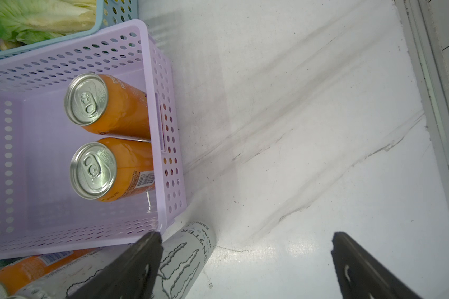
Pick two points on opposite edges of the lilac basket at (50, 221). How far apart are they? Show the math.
Actual size ≈ 25.3 cm
Edges: (71, 40), (95, 246)
Size in pixels = √((95 - 71)² + (246 - 40)²) = 207 px
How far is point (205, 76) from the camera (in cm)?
29.5
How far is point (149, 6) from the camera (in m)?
0.321
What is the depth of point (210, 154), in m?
0.283
